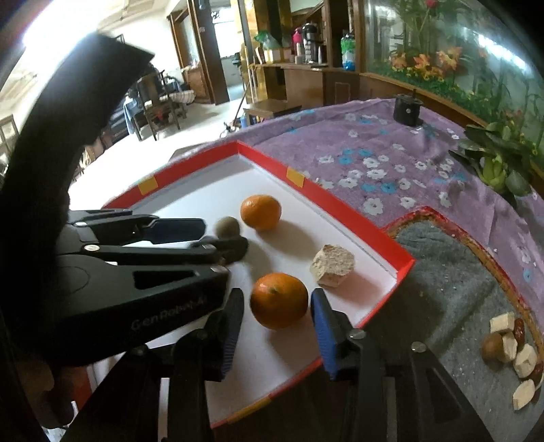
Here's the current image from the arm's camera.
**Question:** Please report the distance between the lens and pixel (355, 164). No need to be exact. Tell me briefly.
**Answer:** The camera sees pixel (355, 164) at a depth of 0.25 m.

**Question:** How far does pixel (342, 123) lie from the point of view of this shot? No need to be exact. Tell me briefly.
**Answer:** The range from the camera to pixel (342, 123) is 0.33 m.

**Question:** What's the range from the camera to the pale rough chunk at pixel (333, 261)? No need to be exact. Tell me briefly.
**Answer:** The camera sees the pale rough chunk at pixel (333, 261) at a depth of 0.14 m.

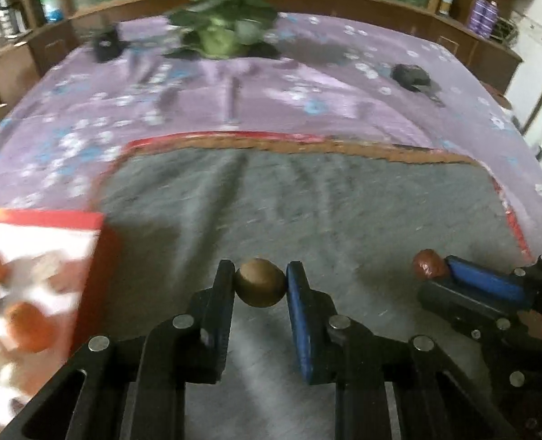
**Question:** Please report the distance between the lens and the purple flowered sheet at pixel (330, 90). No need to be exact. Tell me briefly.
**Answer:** The camera sees the purple flowered sheet at pixel (330, 90) at a depth of 0.28 m.

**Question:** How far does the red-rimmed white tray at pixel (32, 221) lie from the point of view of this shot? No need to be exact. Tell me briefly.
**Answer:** The range from the camera to the red-rimmed white tray at pixel (32, 221) is 0.17 m.

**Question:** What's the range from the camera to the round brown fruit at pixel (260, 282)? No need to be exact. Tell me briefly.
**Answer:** The camera sees the round brown fruit at pixel (260, 282) at a depth of 0.11 m.

